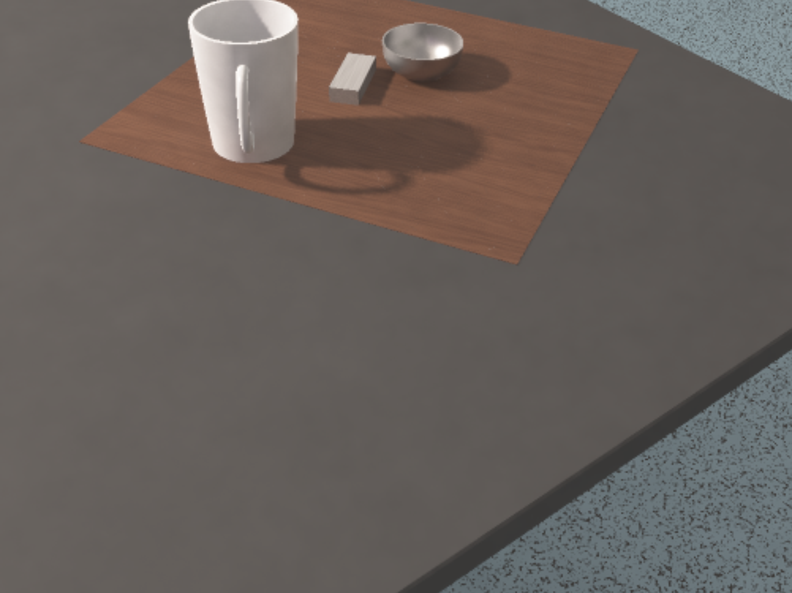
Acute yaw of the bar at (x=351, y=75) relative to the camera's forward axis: 12°
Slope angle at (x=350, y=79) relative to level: 0°
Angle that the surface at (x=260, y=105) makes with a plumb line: 5°
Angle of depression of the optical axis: 41°
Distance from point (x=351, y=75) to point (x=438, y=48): 5 in
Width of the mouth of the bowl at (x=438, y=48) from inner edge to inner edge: 3 in
